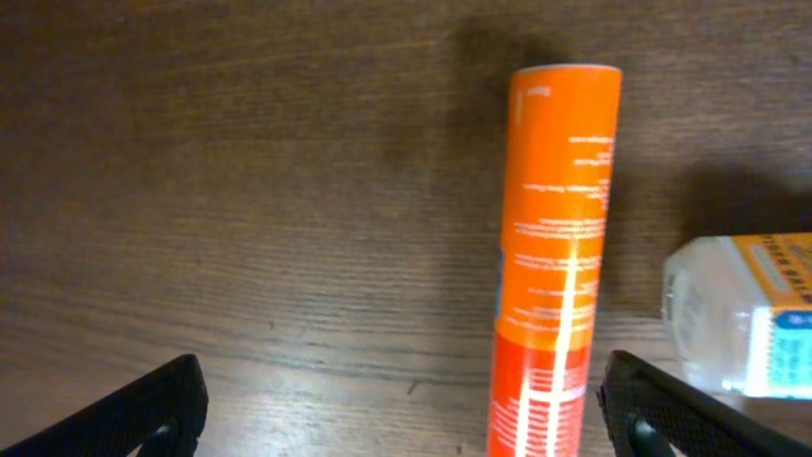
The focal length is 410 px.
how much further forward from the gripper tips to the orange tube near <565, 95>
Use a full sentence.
Moving straight along its axis, the tool tip reaches the level of the orange tube near <565, 95> after 3.7 cm.
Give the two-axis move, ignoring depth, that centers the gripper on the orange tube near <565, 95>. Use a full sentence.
Relative to where the gripper currently aims, the orange tube near <565, 95> lies 4.0 cm right and 5.7 cm up.
